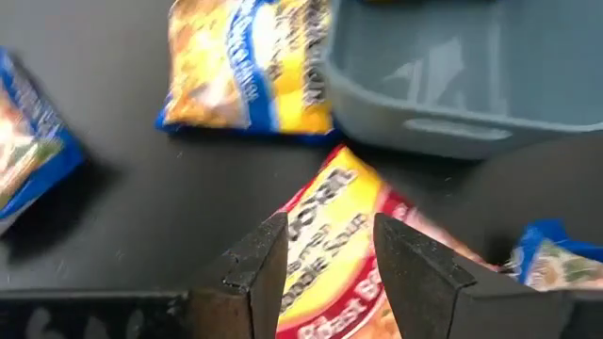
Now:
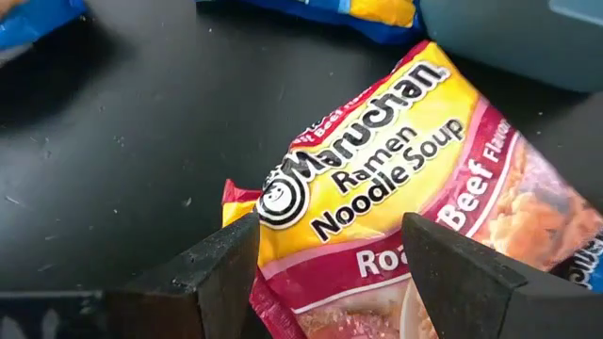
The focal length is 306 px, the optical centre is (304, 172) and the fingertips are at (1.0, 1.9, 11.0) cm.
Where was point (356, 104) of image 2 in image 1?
[292, 205]
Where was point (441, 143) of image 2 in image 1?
[352, 233]
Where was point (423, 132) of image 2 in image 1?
[338, 225]
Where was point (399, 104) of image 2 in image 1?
[321, 204]
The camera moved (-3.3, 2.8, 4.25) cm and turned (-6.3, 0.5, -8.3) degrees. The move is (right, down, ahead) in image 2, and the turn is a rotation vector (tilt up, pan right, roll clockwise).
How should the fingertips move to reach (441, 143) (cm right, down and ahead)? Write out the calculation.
Same point in image 1: (352, 233)
Lens distortion: small
Without the rotation = (352, 233) rotated by (6.3, -0.5, 8.3) degrees = (342, 205)
Disparity in x = 342 - 441 = -99 px
Pixels from centre = 342 - 304 = 38 px
Depth = (focal length · move right - pixels from centre · move ahead) / disparity = (306 · (-3.3) - 38 · 4.25) / (-99) = (-1009.8 - 161.5) / (-99) = -1171.3 / (-99) = 11.8 cm
Right of the camera = (x - centre x) · depth / focal length = (441 - 304) · 11.8 / 306 = 5.3 cm
Down from the camera = (y - centre y) · depth / focal length = (143 - 172) · 11.8 / 306 = -1.1 cm
From the fingertips = (right, down, depth) - fingertips = (5.3, -1.1, 11.8) - (1.0, 1.9, 11.0) = (4.3, -3.0, 0.8) cm
Between the fingers? no
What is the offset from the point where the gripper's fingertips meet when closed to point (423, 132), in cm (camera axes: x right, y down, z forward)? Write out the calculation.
Same point in image 1: (338, 225)
Lens distortion: small
Without the rotation = (338, 225) rotated by (6.3, -0.5, 8.3) degrees = (329, 195)
Disparity in x = 329 - 423 = -94 px
Pixels from centre = 329 - 304 = 25 px
Depth = (focal length · move right - pixels from centre · move ahead) / disparity = (306 · (-3.3) - 25 · 4.25) / (-94) = (-1009.8 - 106.25) / (-94) = -1116.05 / (-94) = 11.9 cm
Right of the camera = (x - centre x) · depth / focal length = (423 - 304) · 11.9 / 306 = 4.6 cm
Down from the camera = (y - centre y) · depth / focal length = (132 - 172) · 11.9 / 306 = -1.6 cm
From the fingertips = (right, down, depth) - fingertips = (4.6, -1.6, 11.9) - (1.0, 1.9, 11.0) = (3.6, -3.5, 0.9) cm
Between the fingers? no
